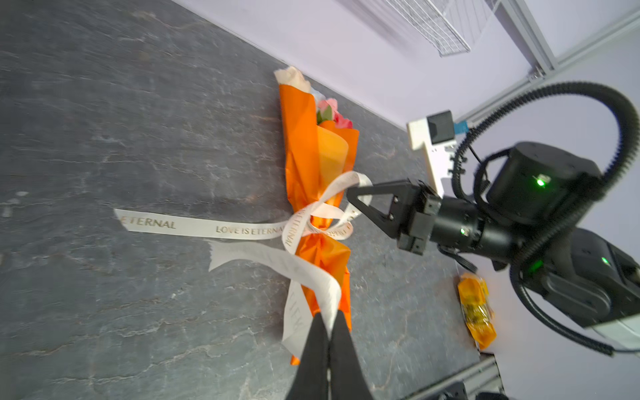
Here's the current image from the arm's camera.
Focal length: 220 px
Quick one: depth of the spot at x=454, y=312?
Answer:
The camera sees the spot at x=454, y=312 at a depth of 25.6 in.
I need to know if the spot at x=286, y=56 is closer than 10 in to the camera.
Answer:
no
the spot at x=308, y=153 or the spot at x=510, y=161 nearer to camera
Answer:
Between the spot at x=308, y=153 and the spot at x=510, y=161, the lens is nearest to the spot at x=510, y=161.
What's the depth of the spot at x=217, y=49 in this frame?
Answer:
The depth of the spot at x=217, y=49 is 18.4 in.
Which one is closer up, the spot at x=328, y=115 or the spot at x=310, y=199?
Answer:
Of the spot at x=328, y=115 and the spot at x=310, y=199, the lower depth value goes to the spot at x=310, y=199.
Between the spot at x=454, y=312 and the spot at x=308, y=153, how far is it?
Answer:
The actual distance between the spot at x=308, y=153 and the spot at x=454, y=312 is close to 24.1 in.
